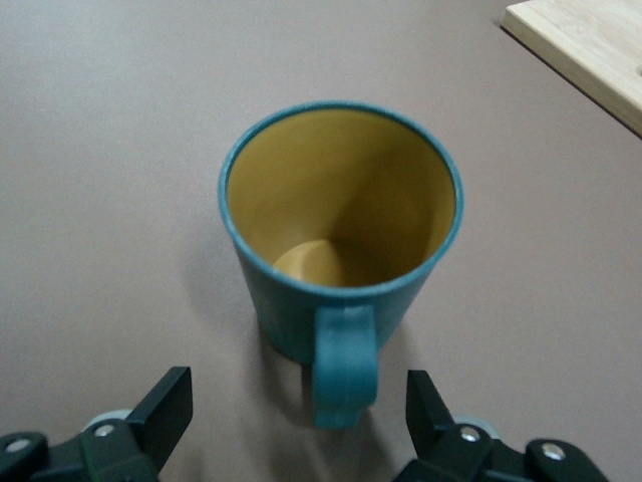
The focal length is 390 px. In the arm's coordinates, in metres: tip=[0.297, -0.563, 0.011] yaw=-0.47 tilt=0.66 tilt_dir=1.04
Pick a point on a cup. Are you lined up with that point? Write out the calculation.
Cup: pixel (342, 196)
Where the gripper would land, going straight down: (300, 402)
Offset right in the picture ~ 0.020 m
Offset up in the picture ~ 0.088 m
Picture right, in the arm's axes = (cos(yaw), sin(yaw)) = (cos(-0.47), sin(-0.47)) = (0.892, -0.453)
Picture up, in the arm's axes = (-sin(yaw), cos(yaw)) = (0.453, 0.892)
Move = offset right * picture right + offset up * picture up = 0.020 * (0.892, -0.453) + 0.088 * (0.453, 0.892) = (0.058, 0.069) m
New position = tip + move = (0.297, -0.563) + (0.058, 0.069) = (0.355, -0.494) m
Distance to move = sqrt(0.058**2 + 0.069**2) = 0.090 m
Lined up (within 0.02 m)? 0.090 >= 0.02, so no
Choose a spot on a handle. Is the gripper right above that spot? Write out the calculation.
Handle: pixel (344, 367)
Where the gripper would land, going straight down: (300, 402)
Offset right in the picture ~ 0.014 m
Offset up in the picture ~ -0.006 m (as if seen from straight overhead; perspective puts the point's pixel above the landing spot)
Picture right, in the arm's axes = (cos(yaw), sin(yaw)) = (cos(-0.47), sin(-0.47)) = (0.892, -0.453)
Picture up, in the arm's axes = (-sin(yaw), cos(yaw)) = (0.453, 0.892)
Move = offset right * picture right + offset up * picture up = 0.014 * (0.892, -0.453) + (-0.006) * (0.453, 0.892) = (0.010, -0.012) m
New position = tip + move = (0.297, -0.563) + (0.010, -0.012) = (0.307, -0.575) m
Distance to move = sqrt(0.010**2 + (-0.012)**2) = 0.016 m
Lined up (within 0.02 m)? 0.016 < 0.02, so yes
